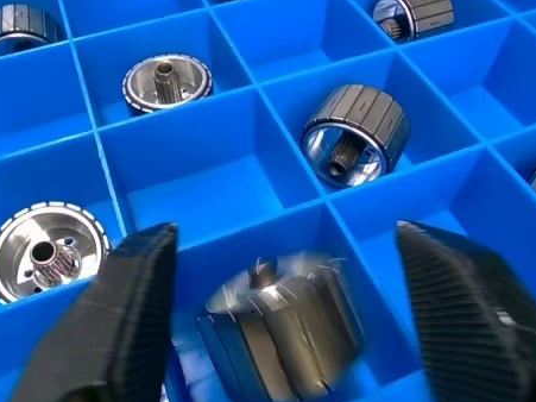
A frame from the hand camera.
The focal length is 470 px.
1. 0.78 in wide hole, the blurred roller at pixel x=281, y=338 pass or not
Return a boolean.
false
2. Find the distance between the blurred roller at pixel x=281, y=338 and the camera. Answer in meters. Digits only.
0.100
